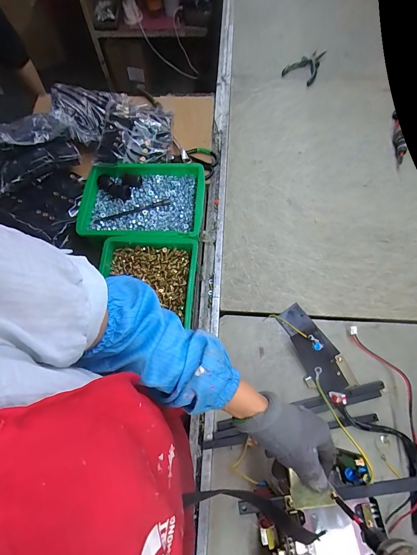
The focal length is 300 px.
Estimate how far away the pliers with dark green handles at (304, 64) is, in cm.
86.9
